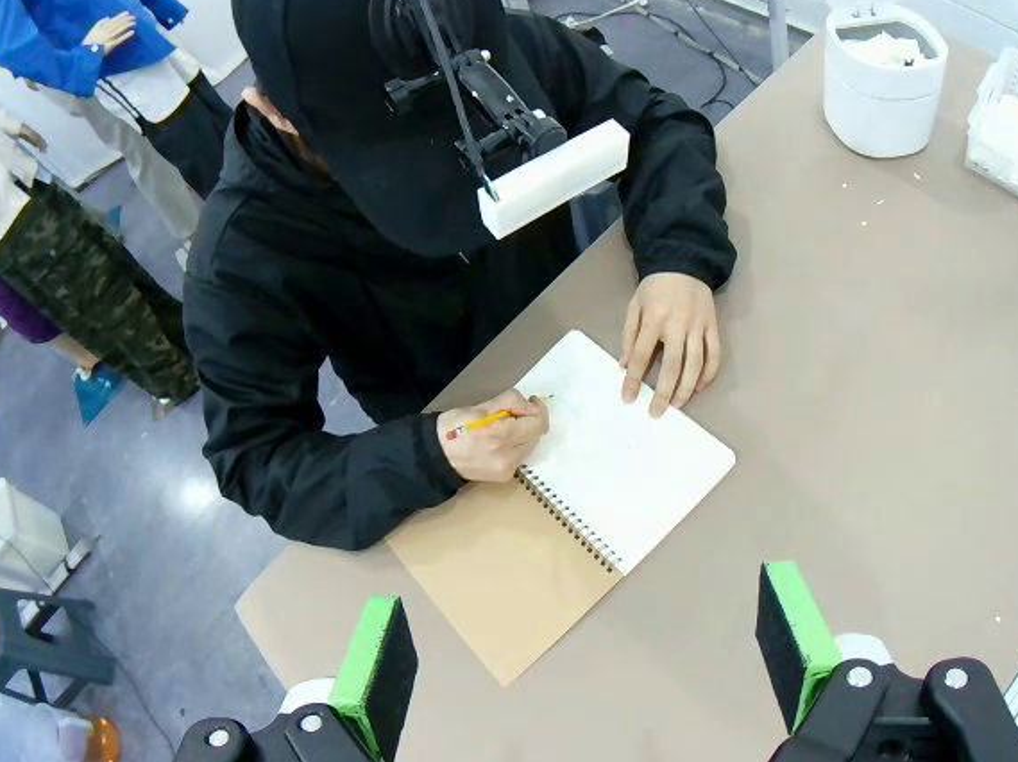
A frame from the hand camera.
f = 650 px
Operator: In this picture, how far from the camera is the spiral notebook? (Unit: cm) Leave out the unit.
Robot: 56.1
